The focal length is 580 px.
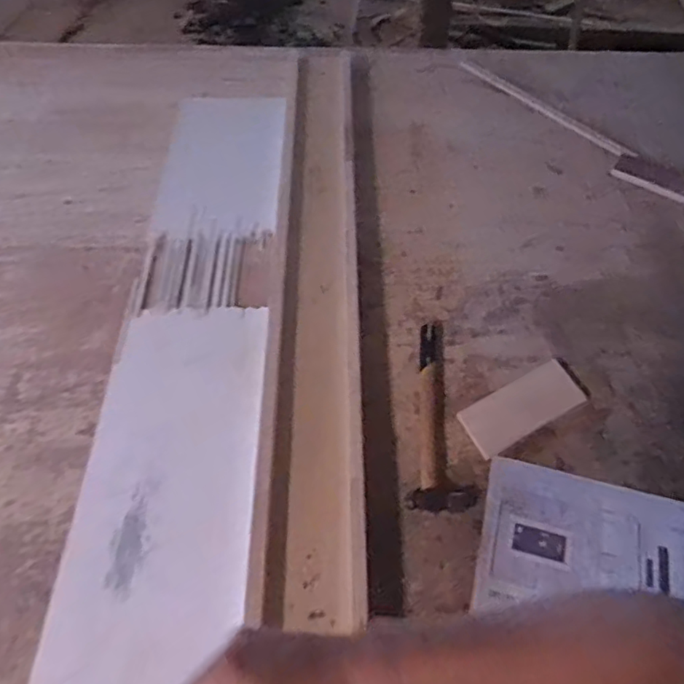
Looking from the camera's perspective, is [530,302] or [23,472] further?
[530,302]

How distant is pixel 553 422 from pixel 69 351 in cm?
71.2

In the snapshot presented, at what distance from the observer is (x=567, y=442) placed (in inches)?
31.44

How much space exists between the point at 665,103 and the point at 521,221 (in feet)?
1.557

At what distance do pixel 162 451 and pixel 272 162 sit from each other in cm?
52.9

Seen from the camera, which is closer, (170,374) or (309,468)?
(309,468)

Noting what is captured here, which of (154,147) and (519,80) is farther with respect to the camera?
(519,80)

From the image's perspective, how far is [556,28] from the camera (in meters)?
2.284

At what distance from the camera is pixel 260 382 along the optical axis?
0.855 metres

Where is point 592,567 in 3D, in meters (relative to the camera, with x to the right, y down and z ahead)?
(0.306, 0.270, 0.716)

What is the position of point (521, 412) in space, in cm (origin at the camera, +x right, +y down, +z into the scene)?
(25.8, 9.8, 82.3)

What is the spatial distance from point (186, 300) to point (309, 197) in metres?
0.278

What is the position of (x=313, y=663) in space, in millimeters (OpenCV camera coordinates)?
(-16, 211, 426)

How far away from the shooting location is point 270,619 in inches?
27.30

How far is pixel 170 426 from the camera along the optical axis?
0.844 meters

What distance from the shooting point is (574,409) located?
0.817m

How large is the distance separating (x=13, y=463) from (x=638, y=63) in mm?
1355

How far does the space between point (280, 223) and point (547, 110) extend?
0.633 metres

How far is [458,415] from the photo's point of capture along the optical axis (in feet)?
2.721

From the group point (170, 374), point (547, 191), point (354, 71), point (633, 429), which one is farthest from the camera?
point (354, 71)

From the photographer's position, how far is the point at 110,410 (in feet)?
2.834

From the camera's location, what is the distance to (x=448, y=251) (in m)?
0.985

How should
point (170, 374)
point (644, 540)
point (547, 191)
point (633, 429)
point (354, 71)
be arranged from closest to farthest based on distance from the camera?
point (644, 540), point (633, 429), point (170, 374), point (547, 191), point (354, 71)
